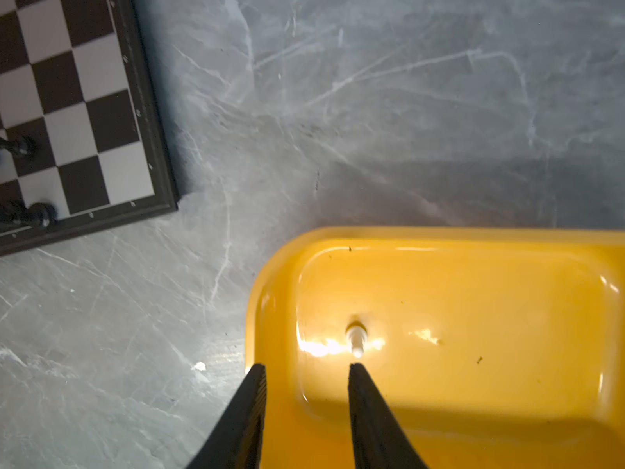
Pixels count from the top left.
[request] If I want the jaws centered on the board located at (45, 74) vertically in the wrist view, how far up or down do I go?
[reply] up: 0.095 m
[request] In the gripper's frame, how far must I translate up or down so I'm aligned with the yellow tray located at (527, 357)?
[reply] down: 0.070 m
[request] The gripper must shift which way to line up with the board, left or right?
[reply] left
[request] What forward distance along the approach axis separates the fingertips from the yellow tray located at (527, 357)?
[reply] 0.061 m
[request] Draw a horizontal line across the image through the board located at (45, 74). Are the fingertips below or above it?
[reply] below
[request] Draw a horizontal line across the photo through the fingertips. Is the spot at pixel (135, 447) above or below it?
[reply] below
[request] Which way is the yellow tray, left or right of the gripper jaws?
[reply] right
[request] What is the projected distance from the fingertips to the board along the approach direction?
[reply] 0.159 m
